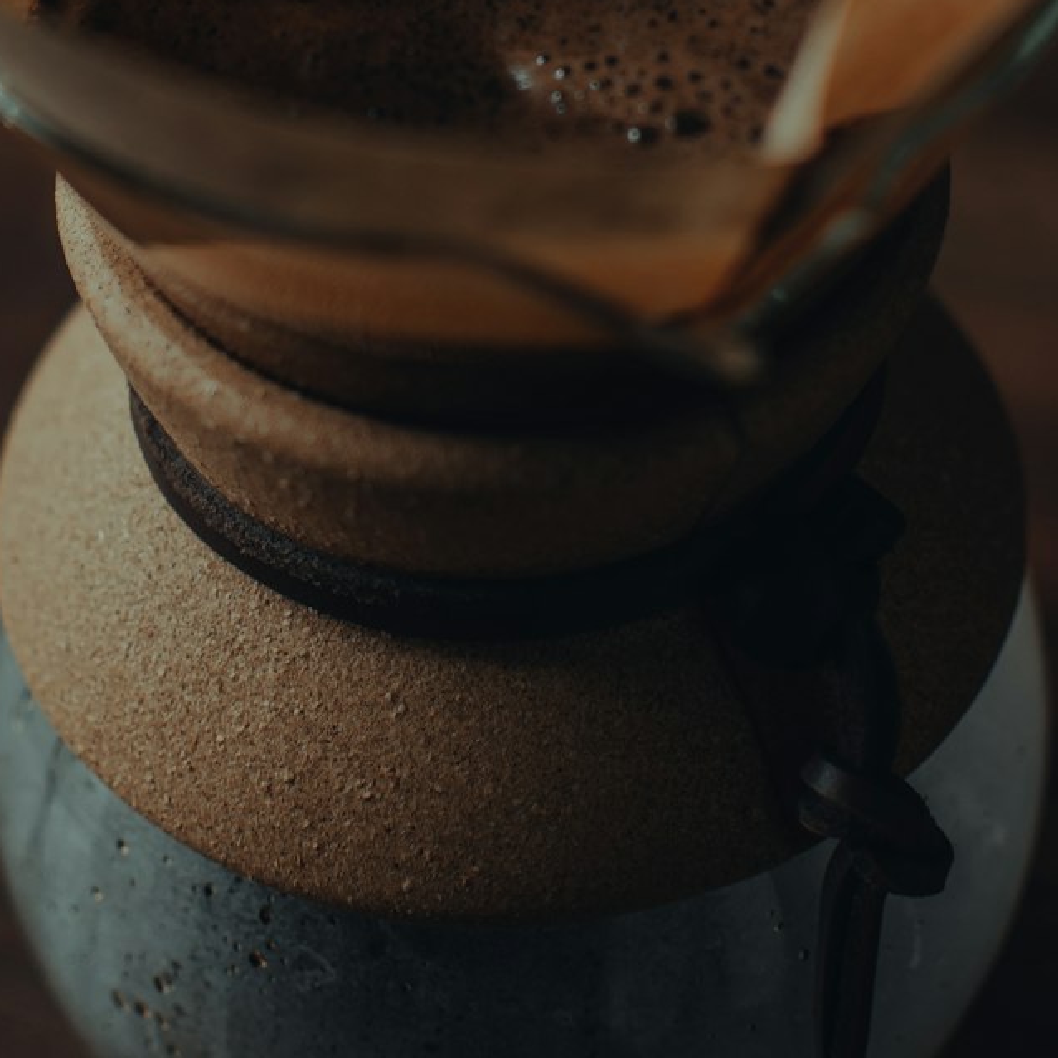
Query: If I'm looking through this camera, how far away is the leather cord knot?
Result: The z-distance from the camera to the leather cord knot is 15.2 inches.
